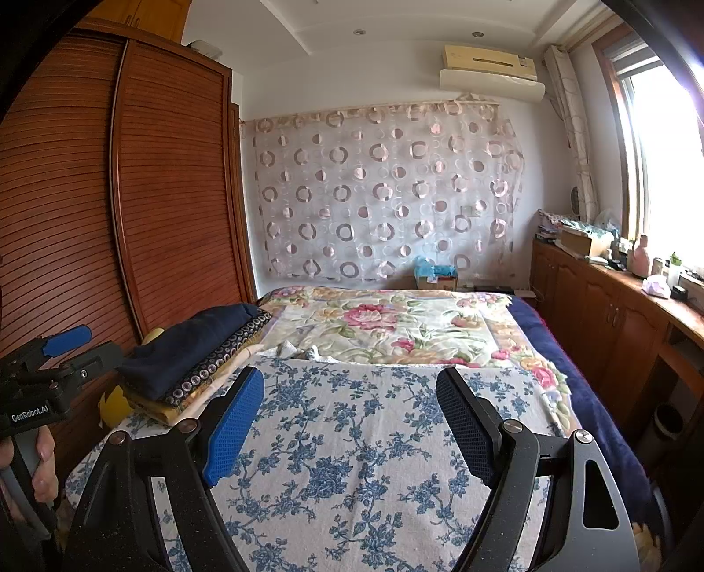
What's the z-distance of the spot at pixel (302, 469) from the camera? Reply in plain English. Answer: About 11.4 inches from the camera.
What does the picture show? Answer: It shows a gripper's view of a bedroom with a flower-patterned bed, wooden furniture and a circle-patterned curtain.
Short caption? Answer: Bedroom with floral bedding
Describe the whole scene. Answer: A bed with floral covers fills the middle of a bedroom, with folded fabric stacked on its left side. A wooden wardrobe with slatted doors stands on the left, and a wooden counter with cupboards runs under a bright window on the right. A sheer curtain with a circle pattern hangs on the far wall, near an air conditioner, and black gripper jaws with blue pads show in the foreground.
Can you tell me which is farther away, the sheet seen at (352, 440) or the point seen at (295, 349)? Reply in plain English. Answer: The point seen at (295, 349) is the more distant one.
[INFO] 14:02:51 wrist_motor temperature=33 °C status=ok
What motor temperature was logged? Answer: The logged wrist motor temperature was 33 °C.
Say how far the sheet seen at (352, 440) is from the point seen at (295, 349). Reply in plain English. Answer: Roughly 27.6 inches in a straight line.
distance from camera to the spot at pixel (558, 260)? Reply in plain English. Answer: Depth: 56.1 inches.
